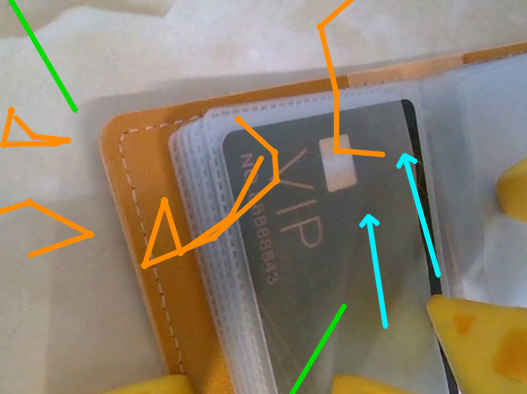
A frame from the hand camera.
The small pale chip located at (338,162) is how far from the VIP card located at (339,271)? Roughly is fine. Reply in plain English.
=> They're about 2 cm apart.
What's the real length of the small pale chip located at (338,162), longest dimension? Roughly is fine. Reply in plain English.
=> close to 1 cm
